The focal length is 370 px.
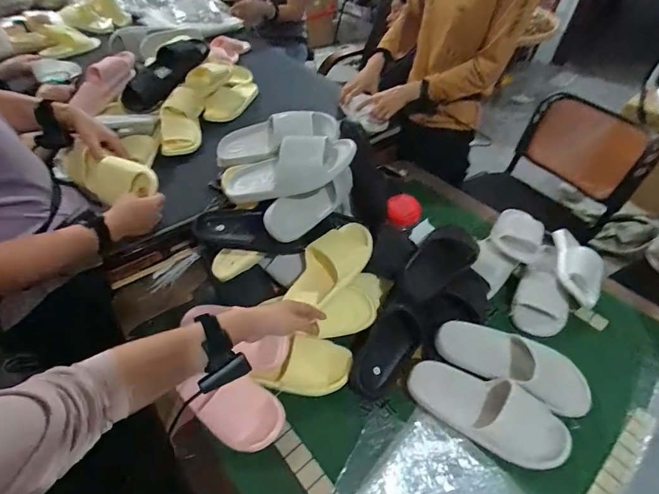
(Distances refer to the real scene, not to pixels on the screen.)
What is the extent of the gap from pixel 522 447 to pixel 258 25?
5.877 ft

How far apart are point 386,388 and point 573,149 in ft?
5.732

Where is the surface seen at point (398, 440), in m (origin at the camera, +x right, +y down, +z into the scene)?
(0.115, 0.322, 0.613)

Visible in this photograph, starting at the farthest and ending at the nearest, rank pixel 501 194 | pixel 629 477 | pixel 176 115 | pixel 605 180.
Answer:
pixel 605 180
pixel 501 194
pixel 176 115
pixel 629 477

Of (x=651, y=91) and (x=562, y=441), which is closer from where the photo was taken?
(x=562, y=441)

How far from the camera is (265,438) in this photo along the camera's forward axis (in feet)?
2.002

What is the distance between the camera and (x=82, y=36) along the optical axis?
1434mm

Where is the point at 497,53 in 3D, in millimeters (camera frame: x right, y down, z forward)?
(414, -477, 904)

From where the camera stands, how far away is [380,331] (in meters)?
0.720

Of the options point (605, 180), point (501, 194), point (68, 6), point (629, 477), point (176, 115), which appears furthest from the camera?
point (605, 180)

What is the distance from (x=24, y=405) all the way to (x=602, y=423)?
0.819 m

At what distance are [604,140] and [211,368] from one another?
6.568ft

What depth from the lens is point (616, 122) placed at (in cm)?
165.5

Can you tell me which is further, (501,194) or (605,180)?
(605,180)

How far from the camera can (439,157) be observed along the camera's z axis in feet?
3.880

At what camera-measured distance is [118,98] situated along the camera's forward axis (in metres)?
1.123

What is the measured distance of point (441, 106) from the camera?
1026 millimetres

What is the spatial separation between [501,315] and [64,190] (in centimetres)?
94.4

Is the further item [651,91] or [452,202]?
[651,91]

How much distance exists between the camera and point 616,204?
119.6 centimetres

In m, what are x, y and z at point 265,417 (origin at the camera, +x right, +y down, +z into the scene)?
(-0.107, 0.287, 0.623)

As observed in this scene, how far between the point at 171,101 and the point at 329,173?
668 mm

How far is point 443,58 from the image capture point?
989 mm
